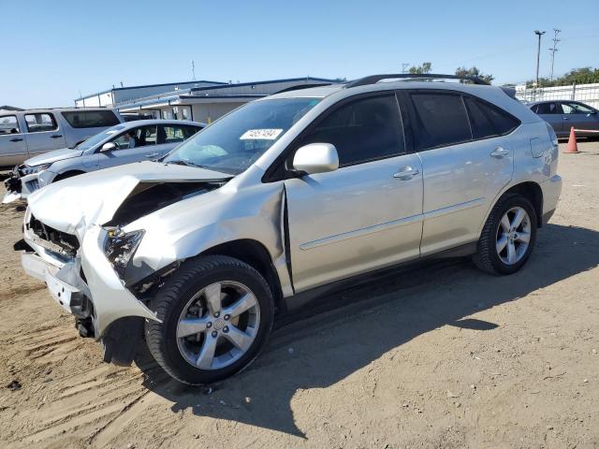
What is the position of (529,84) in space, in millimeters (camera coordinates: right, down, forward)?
(28425, -17310, 59375)

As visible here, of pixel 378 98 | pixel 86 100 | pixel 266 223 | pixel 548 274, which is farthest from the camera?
pixel 86 100

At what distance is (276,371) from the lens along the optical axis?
10.4 feet

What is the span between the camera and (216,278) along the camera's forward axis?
290 centimetres

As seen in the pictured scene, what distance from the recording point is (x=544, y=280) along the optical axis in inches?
178

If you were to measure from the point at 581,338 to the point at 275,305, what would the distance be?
7.28 feet

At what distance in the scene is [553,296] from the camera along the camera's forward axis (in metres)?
4.17

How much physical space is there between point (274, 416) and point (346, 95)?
234 cm

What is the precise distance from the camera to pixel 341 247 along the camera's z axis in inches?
137

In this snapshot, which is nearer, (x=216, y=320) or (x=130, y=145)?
(x=216, y=320)

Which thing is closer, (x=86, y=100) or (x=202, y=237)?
(x=202, y=237)

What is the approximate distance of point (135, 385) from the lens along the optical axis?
3.10 meters

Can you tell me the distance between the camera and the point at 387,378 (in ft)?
10.0

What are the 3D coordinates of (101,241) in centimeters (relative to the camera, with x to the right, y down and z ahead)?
(-116, 10, 281)

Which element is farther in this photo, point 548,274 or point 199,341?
point 548,274

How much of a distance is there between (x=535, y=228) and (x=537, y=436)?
2705 mm

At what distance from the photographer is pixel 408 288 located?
174 inches

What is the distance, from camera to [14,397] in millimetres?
3020

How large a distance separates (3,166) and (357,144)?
1294 centimetres

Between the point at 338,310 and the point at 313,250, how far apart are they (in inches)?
35.4

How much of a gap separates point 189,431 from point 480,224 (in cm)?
302

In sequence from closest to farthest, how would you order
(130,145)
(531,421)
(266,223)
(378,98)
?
(531,421)
(266,223)
(378,98)
(130,145)

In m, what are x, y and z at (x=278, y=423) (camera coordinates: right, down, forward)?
(-0.12, 1.11, 2.69)
